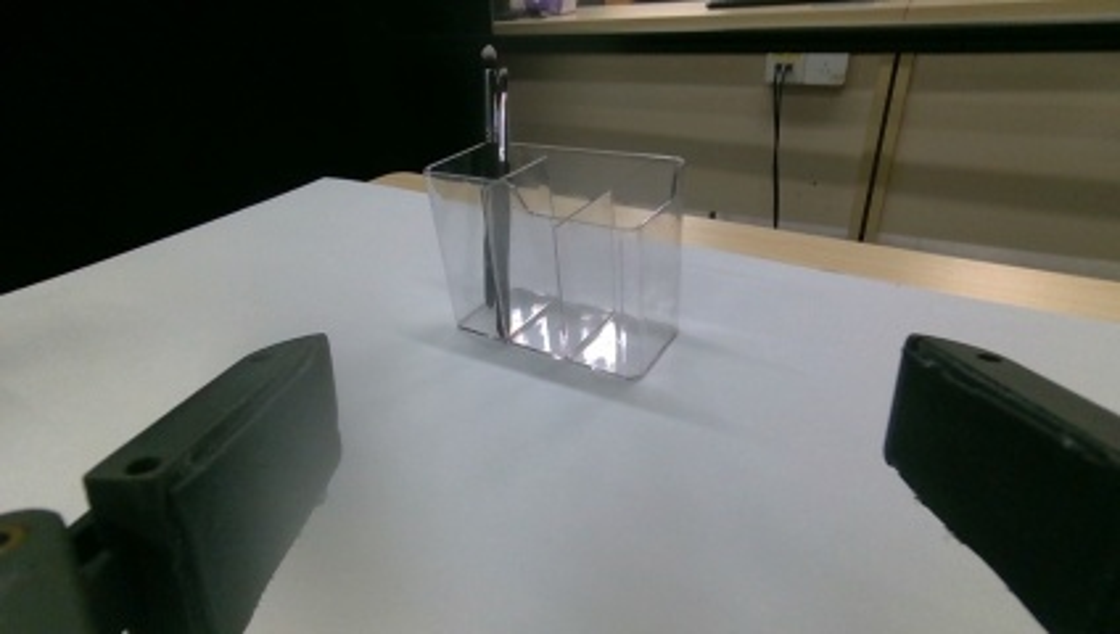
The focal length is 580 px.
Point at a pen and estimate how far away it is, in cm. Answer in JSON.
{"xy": [495, 186], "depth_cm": 28.2}
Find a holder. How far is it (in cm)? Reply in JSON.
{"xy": [569, 252], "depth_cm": 27.6}
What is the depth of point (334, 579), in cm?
21.2
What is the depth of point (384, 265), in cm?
44.4
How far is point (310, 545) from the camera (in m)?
0.226
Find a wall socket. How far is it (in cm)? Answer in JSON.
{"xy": [806, 67], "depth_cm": 127.6}
